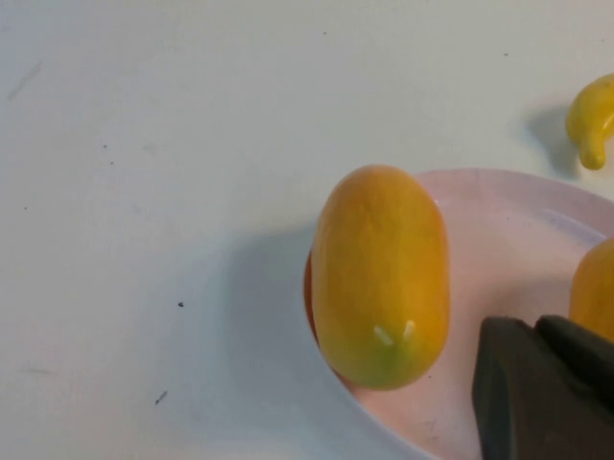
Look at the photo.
Is the rim mango farther from the camera than the pink plate at (508, 248)? Answer farther if so, closer if not.
Closer

Hey, can you tell me if the rim mango is narrower than 80 millimetres? (yes/no)
Yes

In the photo, is the pink plate at (508, 248) right or left of the rim mango?
Right

